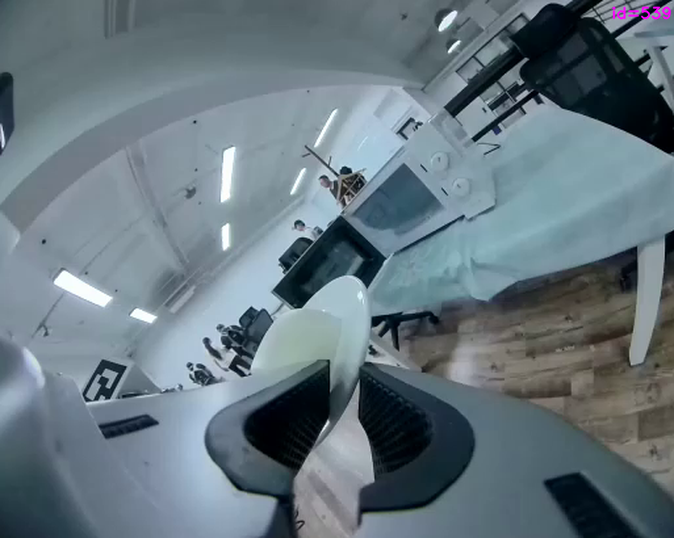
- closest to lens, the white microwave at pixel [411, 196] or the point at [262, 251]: The white microwave at pixel [411, 196].
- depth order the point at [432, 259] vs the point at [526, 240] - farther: The point at [432, 259].
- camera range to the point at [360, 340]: 11 centimetres.
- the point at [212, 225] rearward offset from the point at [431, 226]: 366 centimetres.
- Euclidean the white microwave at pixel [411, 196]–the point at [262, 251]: 533 centimetres.
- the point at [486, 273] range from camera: 34 centimetres.
